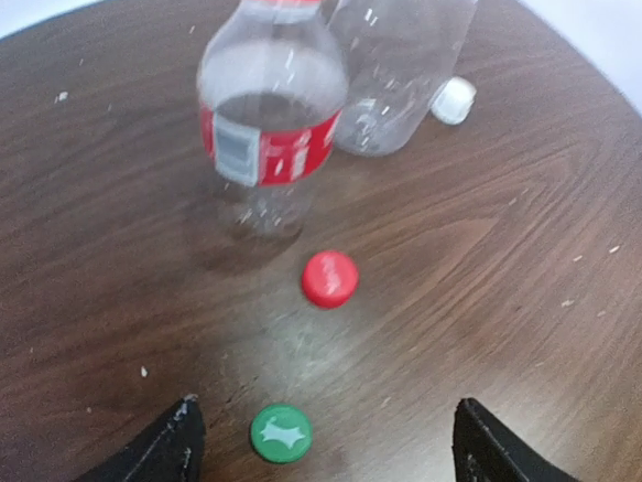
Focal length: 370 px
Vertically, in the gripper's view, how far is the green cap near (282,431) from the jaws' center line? Down: 2.5 inches.
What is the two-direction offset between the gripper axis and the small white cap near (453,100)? Right: 4.2 inches; up: 2.6 inches.
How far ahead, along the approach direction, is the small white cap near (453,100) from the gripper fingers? 9.8 inches.
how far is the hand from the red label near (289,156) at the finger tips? 3.8 inches.
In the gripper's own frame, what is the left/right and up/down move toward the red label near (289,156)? Left: 0.6 inches; up: 2.1 inches.
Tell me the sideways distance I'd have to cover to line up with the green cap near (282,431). Left: 0.8 inches.
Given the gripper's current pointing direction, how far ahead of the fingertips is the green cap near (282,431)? 1.5 inches.
